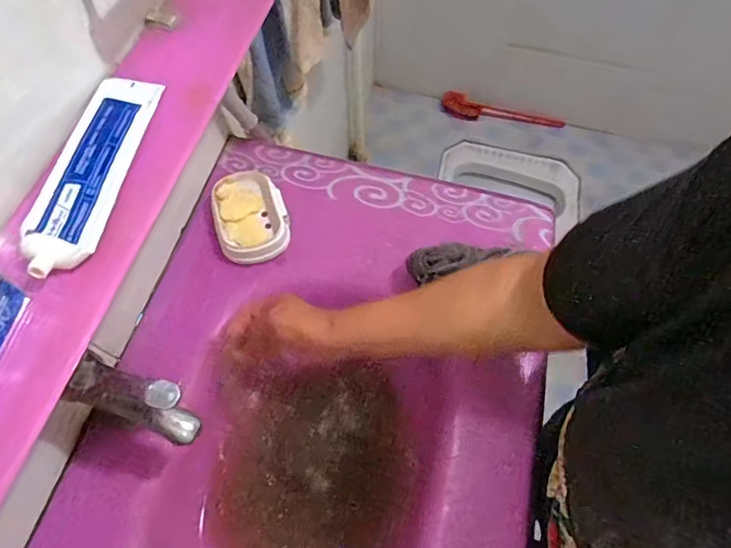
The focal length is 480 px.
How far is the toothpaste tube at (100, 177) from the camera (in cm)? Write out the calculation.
Edges: (127, 79), (40, 279)
Real span ≈ 17.2 cm
Apparent span = √((127 - 40)² + (279 - 79)²) = 218 px
Depth = focal length × real span / apparent span = 480 × 17.2 / 218 = 37.9 cm
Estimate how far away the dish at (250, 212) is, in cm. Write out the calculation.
Edges: (250, 170), (250, 265)
Real span ≈ 12.8 cm
Apparent span = 265 - 170 = 95 px
Depth = focal length × real span / apparent span = 480 × 12.8 / 95 = 64.7 cm
